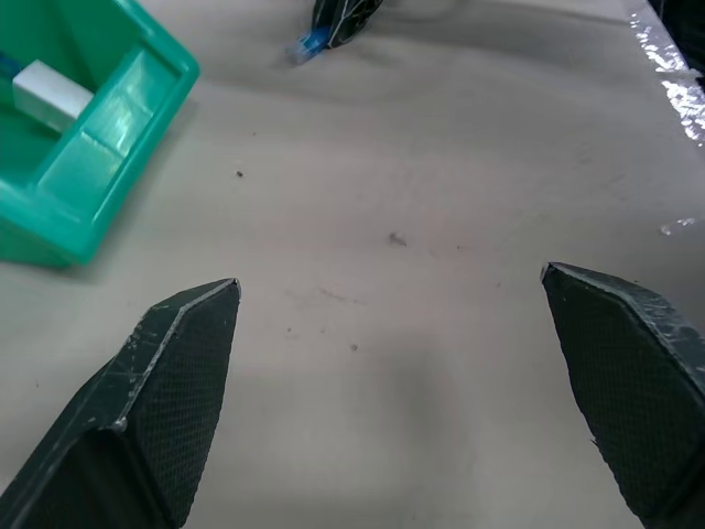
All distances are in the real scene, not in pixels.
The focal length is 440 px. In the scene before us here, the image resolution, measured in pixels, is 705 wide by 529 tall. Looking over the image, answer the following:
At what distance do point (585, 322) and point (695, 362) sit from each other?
2.3cm

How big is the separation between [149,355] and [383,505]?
0.085 meters

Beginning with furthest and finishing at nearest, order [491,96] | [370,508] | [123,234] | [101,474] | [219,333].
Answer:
[491,96]
[123,234]
[370,508]
[219,333]
[101,474]

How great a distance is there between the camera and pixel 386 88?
22.0 centimetres

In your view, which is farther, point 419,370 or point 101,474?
point 419,370

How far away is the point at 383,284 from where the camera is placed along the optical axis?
0.520 feet

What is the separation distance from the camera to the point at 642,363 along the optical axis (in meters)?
0.067

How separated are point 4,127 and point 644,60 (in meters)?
0.347

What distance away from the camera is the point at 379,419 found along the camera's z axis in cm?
13.1

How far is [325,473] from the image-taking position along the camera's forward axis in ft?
0.397

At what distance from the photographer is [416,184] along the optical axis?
188 mm

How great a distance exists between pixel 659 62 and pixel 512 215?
179mm

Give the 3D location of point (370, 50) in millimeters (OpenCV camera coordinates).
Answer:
(10, -119, 237)

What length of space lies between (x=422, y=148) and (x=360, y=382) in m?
0.115

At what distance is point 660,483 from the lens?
63 mm

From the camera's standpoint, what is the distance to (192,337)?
2.94 inches

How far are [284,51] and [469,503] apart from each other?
0.738 ft

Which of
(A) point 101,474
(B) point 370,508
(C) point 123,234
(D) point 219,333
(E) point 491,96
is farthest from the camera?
(E) point 491,96

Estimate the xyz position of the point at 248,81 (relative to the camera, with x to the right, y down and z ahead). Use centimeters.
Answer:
(-5.3, -9.4, 21.9)

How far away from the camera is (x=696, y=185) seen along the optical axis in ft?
0.657

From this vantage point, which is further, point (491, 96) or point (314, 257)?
point (491, 96)

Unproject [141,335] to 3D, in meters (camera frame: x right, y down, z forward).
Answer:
(-0.033, 0.011, 0.068)

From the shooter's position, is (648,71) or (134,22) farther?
(648,71)
